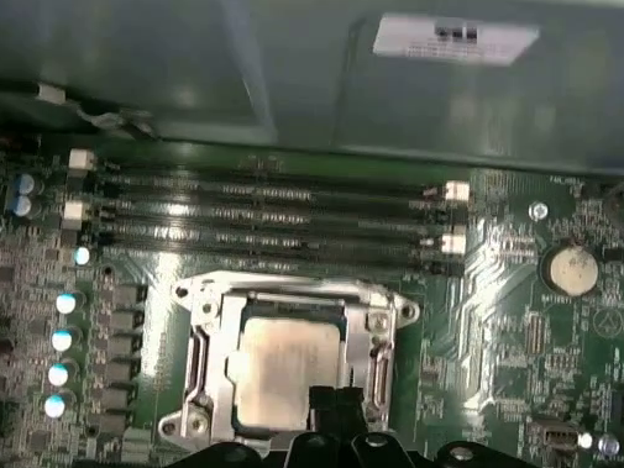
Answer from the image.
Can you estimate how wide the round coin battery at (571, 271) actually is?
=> 2.3 cm
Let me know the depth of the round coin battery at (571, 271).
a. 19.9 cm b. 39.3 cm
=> a
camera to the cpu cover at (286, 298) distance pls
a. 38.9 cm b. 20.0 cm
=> b
